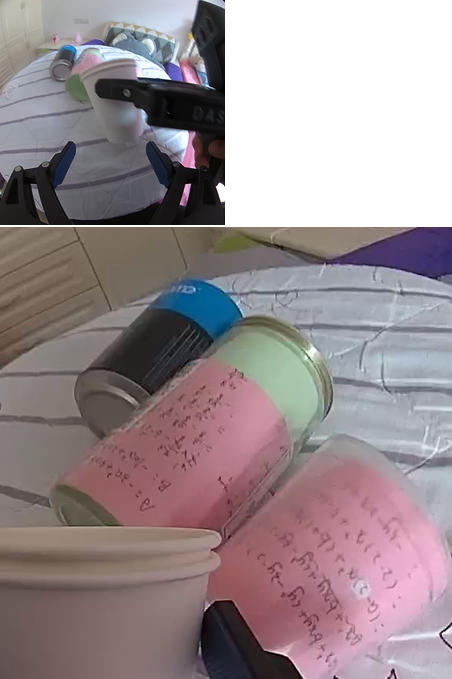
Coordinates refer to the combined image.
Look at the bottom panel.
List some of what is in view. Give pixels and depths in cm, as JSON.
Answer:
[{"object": "blue-capped black can", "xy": [162, 344], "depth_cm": 25.7}, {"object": "pink-and-green tin", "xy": [201, 430], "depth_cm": 18.5}]

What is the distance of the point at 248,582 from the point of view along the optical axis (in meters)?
0.14

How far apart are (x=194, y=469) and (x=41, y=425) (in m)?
0.19

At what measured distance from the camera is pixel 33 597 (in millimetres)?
79

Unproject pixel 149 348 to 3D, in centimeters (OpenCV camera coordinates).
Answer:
(-3.9, -5.6, 25.3)

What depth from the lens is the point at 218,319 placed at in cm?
28.9

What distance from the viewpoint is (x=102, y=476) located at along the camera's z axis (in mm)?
170

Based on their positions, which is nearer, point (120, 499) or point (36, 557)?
point (36, 557)

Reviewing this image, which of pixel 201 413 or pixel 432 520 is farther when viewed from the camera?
pixel 201 413

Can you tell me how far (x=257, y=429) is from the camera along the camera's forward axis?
19.7cm

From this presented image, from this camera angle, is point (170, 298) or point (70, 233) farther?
point (70, 233)

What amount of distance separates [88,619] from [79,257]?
200.5 centimetres

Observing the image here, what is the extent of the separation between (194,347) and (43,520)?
0.13 metres

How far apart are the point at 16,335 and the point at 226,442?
6.318 feet

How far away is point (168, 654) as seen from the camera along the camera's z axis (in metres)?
0.09

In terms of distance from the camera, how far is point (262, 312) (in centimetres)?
38.0

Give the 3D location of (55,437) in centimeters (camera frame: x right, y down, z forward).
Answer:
(-11.4, -1.1, 30.8)

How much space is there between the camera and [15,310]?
5.862ft
